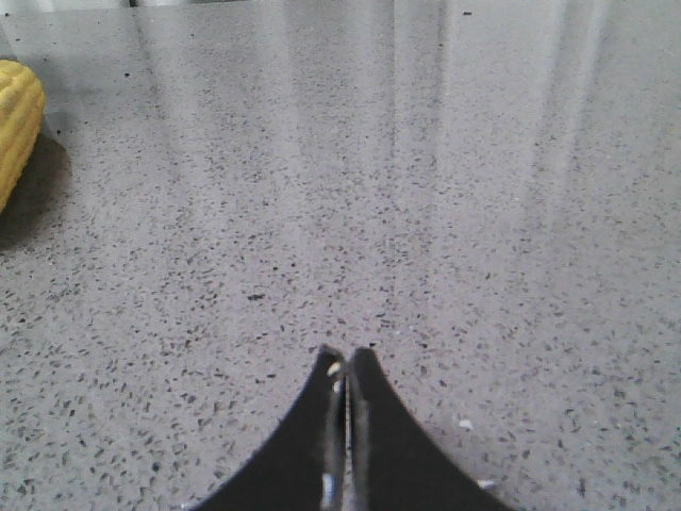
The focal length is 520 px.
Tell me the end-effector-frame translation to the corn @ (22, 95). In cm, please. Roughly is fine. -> left: 17, then up: 5, then forward: 19
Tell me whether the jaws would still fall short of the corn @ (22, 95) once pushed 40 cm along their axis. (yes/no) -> No
